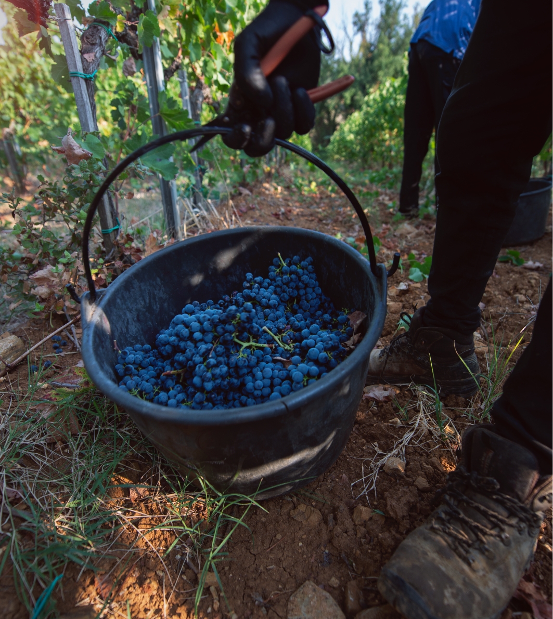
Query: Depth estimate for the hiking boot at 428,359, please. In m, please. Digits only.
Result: 0.784
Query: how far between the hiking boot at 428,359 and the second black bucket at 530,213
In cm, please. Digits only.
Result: 85.6
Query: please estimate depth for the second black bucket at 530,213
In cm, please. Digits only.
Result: 134.3
